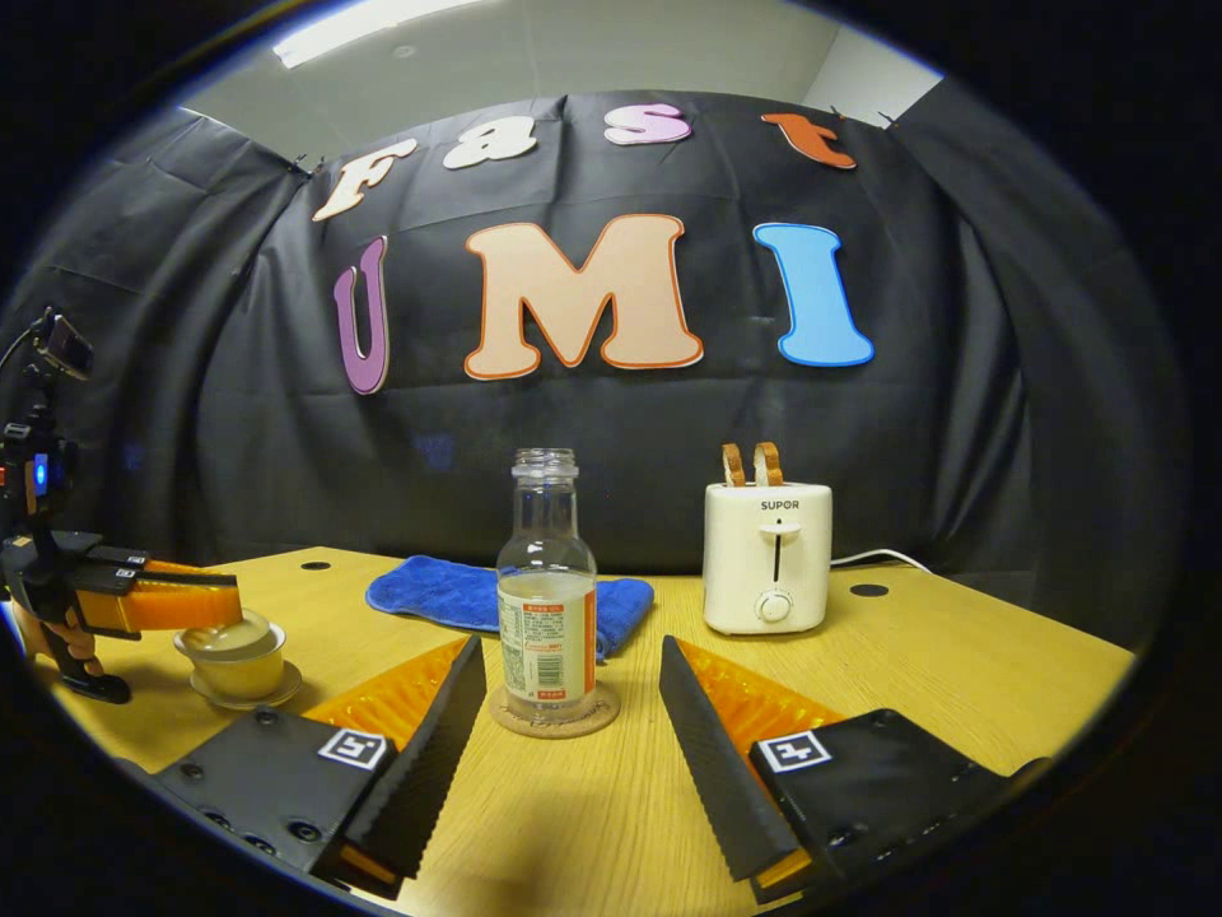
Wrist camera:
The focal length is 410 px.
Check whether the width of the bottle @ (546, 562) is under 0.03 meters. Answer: No
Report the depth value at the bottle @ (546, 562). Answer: About 22.5 centimeters
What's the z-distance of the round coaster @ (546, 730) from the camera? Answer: About 21.4 centimeters
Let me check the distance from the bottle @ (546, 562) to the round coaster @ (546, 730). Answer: About 13.4 centimeters
